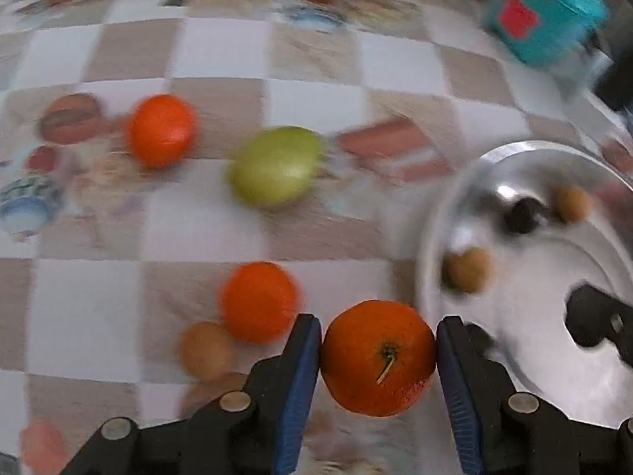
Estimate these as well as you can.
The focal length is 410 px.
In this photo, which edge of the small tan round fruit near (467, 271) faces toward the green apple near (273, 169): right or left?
left

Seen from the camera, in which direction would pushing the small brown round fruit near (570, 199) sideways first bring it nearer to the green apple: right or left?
left

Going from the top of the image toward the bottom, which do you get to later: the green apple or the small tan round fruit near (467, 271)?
the small tan round fruit

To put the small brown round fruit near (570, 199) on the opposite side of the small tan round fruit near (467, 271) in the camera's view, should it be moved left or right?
left

